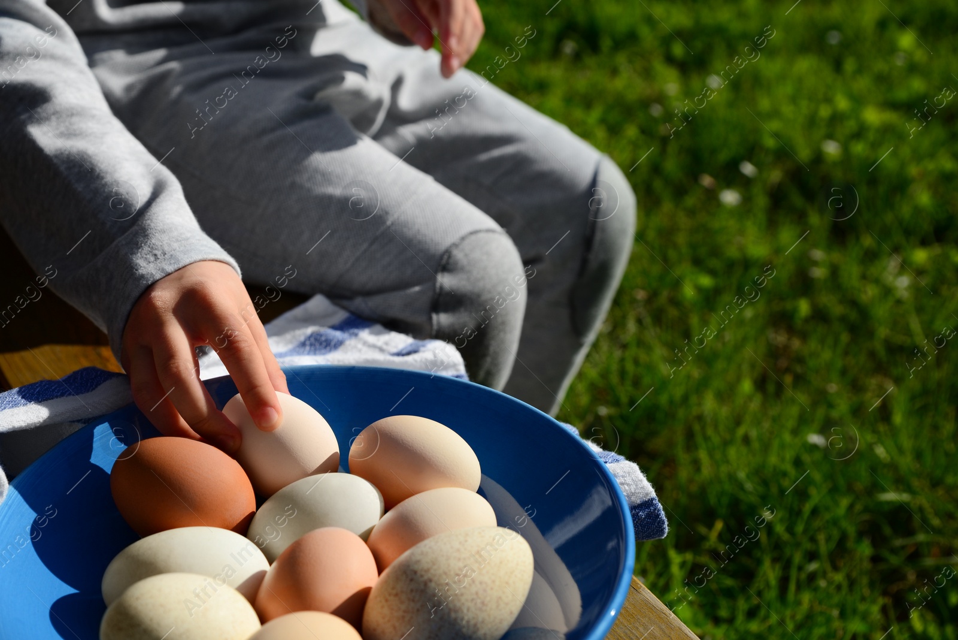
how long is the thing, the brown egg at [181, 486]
5.3 cm
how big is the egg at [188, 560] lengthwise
5.4 cm
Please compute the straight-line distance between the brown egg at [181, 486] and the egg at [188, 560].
3.2 cm
